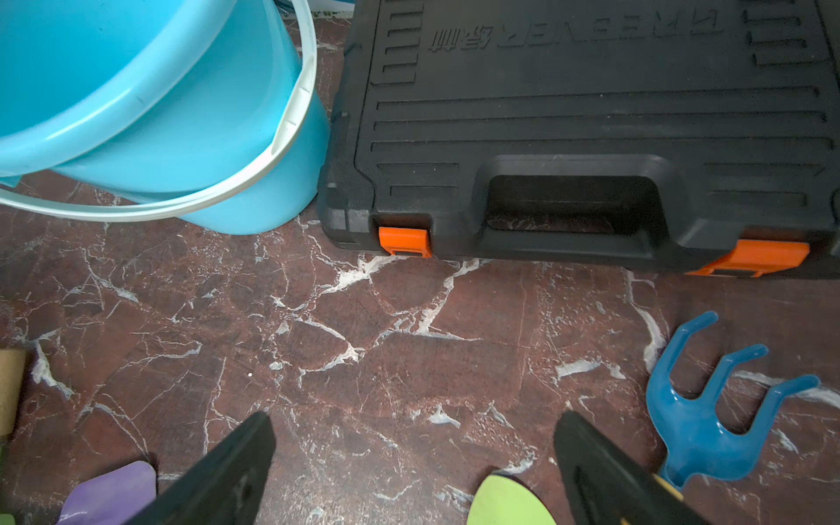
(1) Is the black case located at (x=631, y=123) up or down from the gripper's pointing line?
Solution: up
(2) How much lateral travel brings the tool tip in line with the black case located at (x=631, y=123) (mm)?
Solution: 143 mm to the right
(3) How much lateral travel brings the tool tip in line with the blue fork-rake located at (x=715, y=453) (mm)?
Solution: 207 mm to the right
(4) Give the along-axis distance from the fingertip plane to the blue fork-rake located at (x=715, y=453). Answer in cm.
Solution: approximately 6.4 cm
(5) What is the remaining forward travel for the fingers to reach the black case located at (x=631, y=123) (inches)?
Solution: approximately 5.9 in
